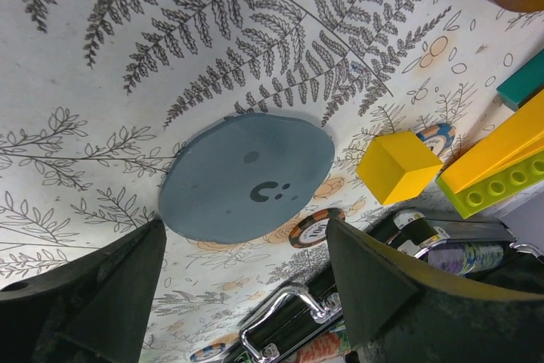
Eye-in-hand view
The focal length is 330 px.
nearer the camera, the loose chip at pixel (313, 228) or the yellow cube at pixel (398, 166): The yellow cube.
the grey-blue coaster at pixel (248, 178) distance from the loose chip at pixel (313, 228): 3 inches.
